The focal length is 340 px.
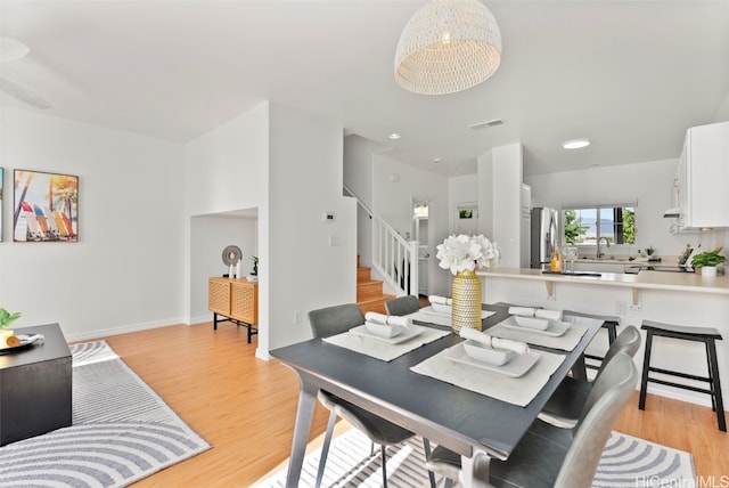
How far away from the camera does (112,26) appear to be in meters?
2.27

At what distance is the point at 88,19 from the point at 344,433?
3194 millimetres

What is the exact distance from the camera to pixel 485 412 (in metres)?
0.98

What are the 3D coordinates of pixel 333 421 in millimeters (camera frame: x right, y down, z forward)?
(-158, 892, 1690)

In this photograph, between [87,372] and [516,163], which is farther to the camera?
[516,163]

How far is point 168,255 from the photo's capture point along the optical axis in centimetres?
490

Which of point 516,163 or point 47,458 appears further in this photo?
point 516,163

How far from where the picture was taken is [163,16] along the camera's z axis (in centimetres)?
216

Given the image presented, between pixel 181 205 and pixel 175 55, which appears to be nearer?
pixel 175 55

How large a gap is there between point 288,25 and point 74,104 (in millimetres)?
2893

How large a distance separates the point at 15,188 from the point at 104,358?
2.13 m

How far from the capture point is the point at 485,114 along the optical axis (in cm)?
373

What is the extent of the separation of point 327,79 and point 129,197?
11.0 feet

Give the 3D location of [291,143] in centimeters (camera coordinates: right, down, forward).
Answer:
(-81, -111, 370)

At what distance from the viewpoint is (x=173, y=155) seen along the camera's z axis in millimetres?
4930

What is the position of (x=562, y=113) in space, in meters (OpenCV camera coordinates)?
(2.17, -1.43, 3.69)

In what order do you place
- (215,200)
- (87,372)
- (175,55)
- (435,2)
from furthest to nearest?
(215,200) → (87,372) → (175,55) → (435,2)

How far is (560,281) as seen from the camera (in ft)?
9.87

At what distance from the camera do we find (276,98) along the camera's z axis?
341 cm

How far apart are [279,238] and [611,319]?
3.09 metres

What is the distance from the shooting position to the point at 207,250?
5164mm

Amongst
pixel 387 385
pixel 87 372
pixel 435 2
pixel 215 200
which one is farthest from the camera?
pixel 215 200

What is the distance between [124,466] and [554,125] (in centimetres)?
501
